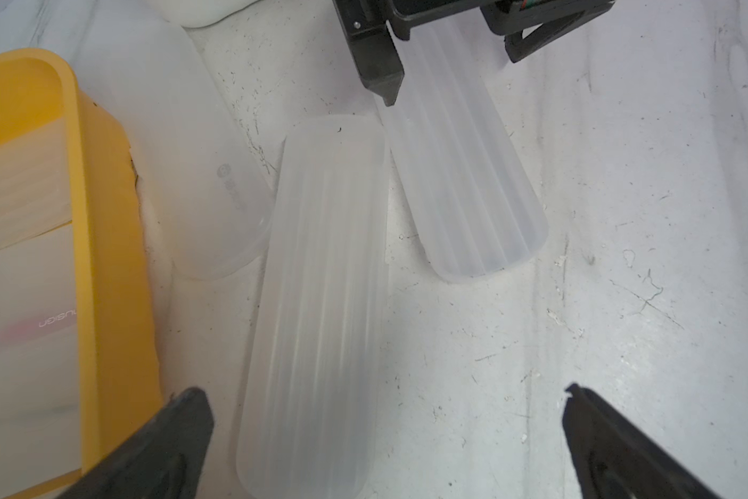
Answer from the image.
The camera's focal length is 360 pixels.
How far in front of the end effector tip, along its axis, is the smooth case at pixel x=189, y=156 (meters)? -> 0.203
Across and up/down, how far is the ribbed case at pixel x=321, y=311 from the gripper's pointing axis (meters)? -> 0.046 left; 0.073 down
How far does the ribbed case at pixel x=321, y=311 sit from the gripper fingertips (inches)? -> 5.7
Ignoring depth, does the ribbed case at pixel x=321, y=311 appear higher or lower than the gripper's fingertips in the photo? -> Higher
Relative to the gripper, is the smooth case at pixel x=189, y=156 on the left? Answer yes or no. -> Yes
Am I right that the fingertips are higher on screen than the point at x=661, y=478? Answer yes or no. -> Yes
